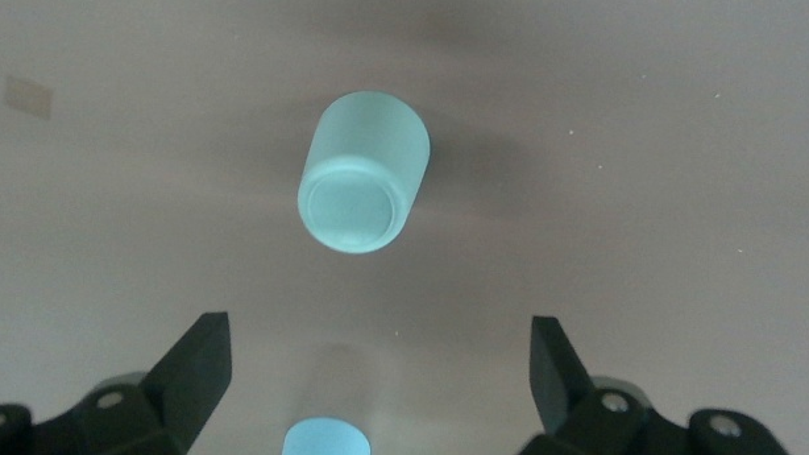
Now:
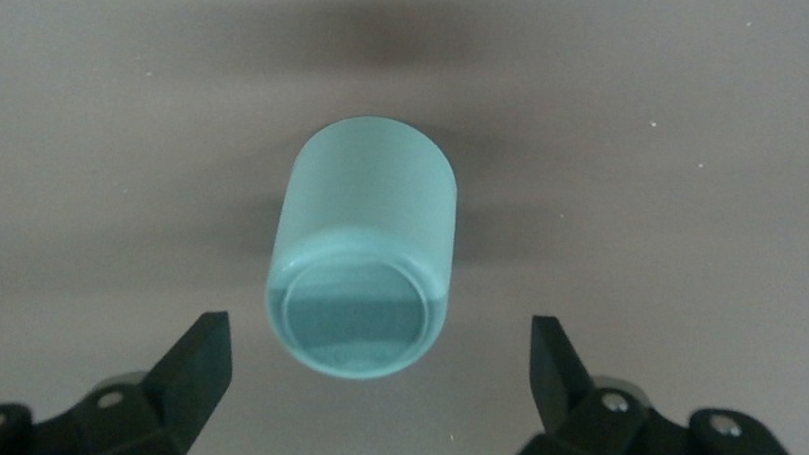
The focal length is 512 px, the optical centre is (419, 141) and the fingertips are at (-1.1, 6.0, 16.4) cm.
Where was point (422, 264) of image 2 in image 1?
[396, 187]
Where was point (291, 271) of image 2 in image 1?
[318, 177]
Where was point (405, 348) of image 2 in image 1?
[378, 237]
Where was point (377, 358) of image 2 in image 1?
[360, 240]
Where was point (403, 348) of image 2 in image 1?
[377, 237]
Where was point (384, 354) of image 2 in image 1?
[364, 238]
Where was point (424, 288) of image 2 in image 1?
[395, 201]
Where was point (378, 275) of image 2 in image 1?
[369, 189]
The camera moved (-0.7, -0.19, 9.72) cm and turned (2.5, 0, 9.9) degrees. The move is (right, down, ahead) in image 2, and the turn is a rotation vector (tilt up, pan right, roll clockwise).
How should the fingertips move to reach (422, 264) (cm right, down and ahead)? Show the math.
Same point in image 1: (396, 187)
Lens distortion: small
Corrected for the turn = (396, 187) rotated by (-2.5, 0, -9.9) degrees = (406, 213)
Parallax in y = 213 − 264 = -51 px
Pixels from centre = 213 − 141 = 72 px
Depth = (focal length × move down − pixels from centre × move ahead) / parallax = (512 × (-0.19) − 72 × 9.72) / (-51) = (-97.28 − 699.84) / (-51) = -797.12 / (-51) = 15.6 cm
Right of the camera = (x − centre x) × depth / focal length = (422 − 419) × 15.6 / 512 = 0.1 cm
Down from the camera = (y − centre y) × depth / focal length = (264 − 141) × 15.6 / 512 = 3.7 cm
Offset = (right, down, depth) − fingertips = (0.1, 3.7, 15.6) − (-1.1, 6.0, 16.4) = (1.2, -2.3, -0.8) cm
Would the fingertips close on that exact spot? no
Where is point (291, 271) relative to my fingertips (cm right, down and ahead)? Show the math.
Same point in image 1: (318, 177)
Lens distortion: small
Corrected for the turn = (318, 177) rotated by (-2.5, 0, -9.9) degrees = (327, 216)
Parallax in y = 216 − 271 = -55 px
Pixels from centre = 216 − 141 = 75 px
Depth = (focal length × move down − pixels from centre × move ahead) / parallax = (512 × (-0.19) − 75 × 9.72) / (-55) = (-97.28 − 729) / (-55) = -826.28 / (-55) = 15.0 cm
Right of the camera = (x − centre x) × depth / focal length = (291 − 419) × 15.0 / 512 = -3.8 cm
Down from the camera = (y − centre y) × depth / focal length = (271 − 141) × 15.0 / 512 = 3.8 cm
Offset = (right, down, depth) − fingertips = (-3.8, 3.8, 15.0) − (-1.1, 6.0, 16.4) = (-2.7, -2.2, -1.4) cm
Would the fingertips close on that exact spot? no
